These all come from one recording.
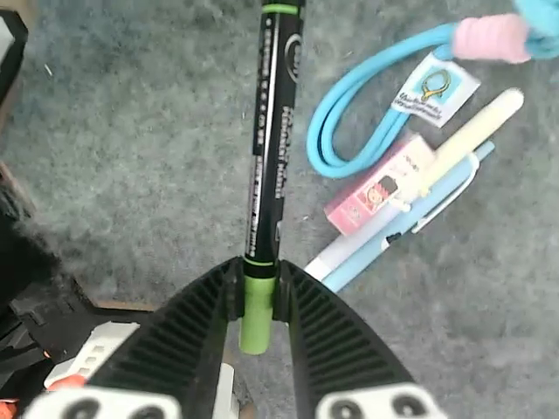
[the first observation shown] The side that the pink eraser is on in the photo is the right.
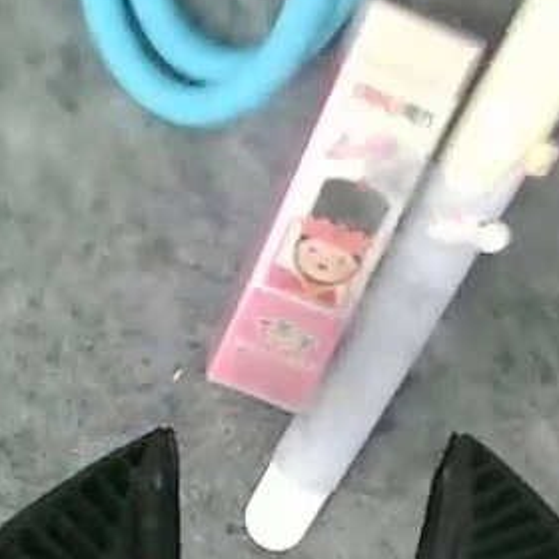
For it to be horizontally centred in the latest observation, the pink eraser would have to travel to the left.
